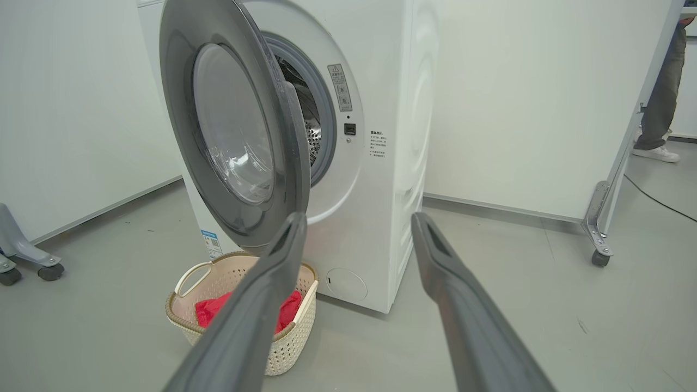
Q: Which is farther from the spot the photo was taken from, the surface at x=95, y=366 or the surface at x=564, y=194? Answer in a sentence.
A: In this photo, of the surface at x=95, y=366 and the surface at x=564, y=194, the more distant one is the surface at x=564, y=194.
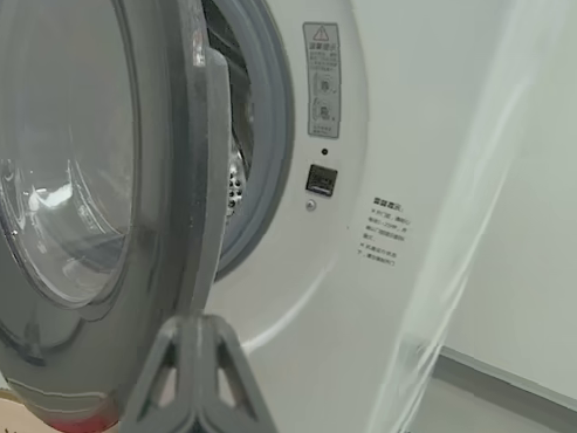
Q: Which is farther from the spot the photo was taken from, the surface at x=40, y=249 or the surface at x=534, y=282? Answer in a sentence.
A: In this photo, of the surface at x=40, y=249 and the surface at x=534, y=282, the more distant one is the surface at x=534, y=282.
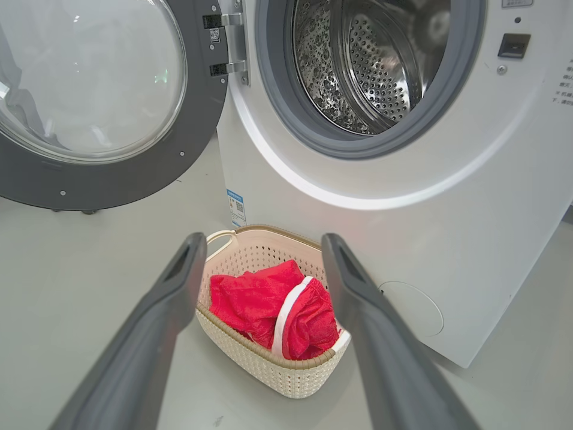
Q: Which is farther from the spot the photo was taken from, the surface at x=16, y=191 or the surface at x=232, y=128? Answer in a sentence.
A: In this photo, of the surface at x=16, y=191 and the surface at x=232, y=128, the more distant one is the surface at x=232, y=128.
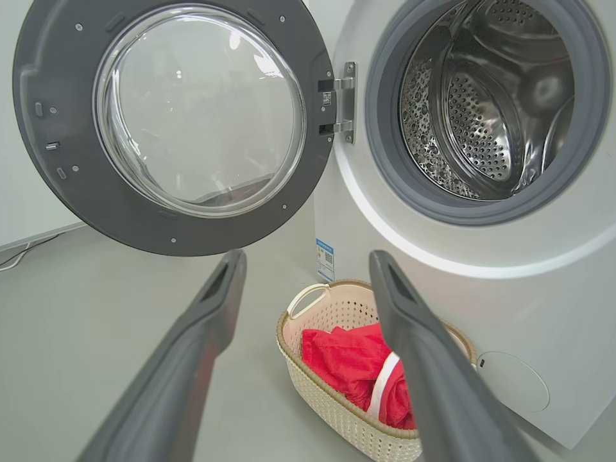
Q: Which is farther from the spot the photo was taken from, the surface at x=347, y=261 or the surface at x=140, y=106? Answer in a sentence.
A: In this photo, of the surface at x=347, y=261 and the surface at x=140, y=106, the more distant one is the surface at x=347, y=261.
